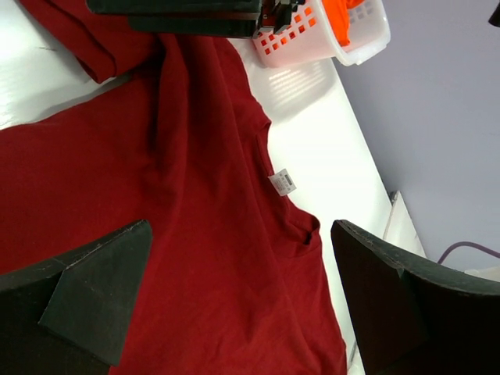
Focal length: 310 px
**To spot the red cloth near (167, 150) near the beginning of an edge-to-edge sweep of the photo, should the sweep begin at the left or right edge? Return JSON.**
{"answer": "left"}

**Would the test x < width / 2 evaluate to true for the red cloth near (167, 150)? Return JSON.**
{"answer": "yes"}

